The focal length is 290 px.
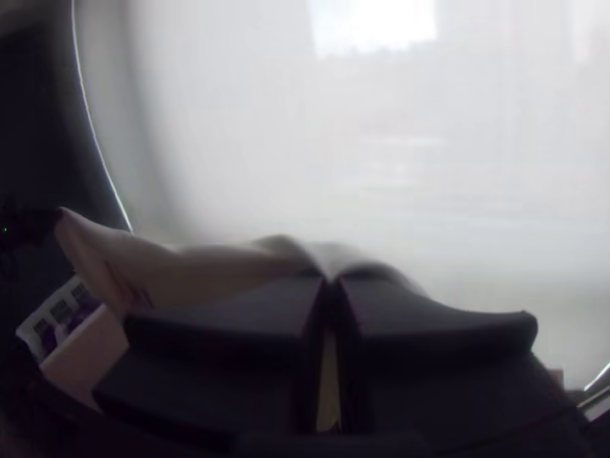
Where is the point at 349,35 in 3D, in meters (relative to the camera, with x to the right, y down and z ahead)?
(0.062, -0.288, 0.363)

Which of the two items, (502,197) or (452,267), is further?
(452,267)

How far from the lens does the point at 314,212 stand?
1.918ft

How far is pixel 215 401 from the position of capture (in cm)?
3.4

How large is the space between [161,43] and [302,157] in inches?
18.20

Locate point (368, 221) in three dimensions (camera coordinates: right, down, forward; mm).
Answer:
(118, -13, 538)

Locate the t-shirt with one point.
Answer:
(196, 270)

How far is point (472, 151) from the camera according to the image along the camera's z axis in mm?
375

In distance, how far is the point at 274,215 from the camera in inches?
25.45

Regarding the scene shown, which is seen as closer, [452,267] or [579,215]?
[579,215]

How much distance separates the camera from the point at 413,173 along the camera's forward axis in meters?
0.44

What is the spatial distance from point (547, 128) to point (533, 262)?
25.1cm

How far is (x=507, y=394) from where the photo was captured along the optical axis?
0.03 meters

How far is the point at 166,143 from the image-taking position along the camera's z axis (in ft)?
2.31

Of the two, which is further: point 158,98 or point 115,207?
point 115,207

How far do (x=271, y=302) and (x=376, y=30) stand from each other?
0.42m

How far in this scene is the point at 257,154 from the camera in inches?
22.61

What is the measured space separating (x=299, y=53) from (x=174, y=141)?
1.402 feet
